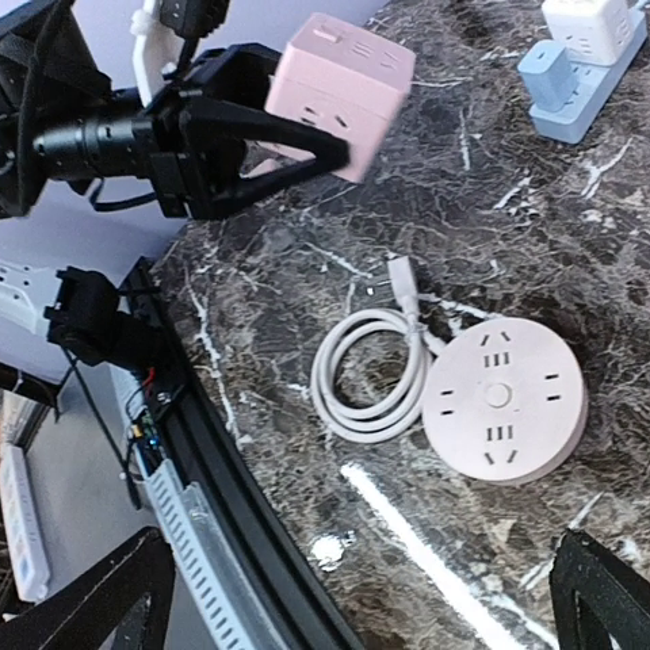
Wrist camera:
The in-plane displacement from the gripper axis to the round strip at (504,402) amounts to 8.1cm to the right and 6.4cm down.
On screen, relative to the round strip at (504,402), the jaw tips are lower.
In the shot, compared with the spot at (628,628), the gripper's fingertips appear higher.
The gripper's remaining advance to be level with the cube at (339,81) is 15.7cm.
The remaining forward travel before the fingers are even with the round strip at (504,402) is 15.2cm.
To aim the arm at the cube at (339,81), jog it 1.2cm to the left and 10.5cm up.
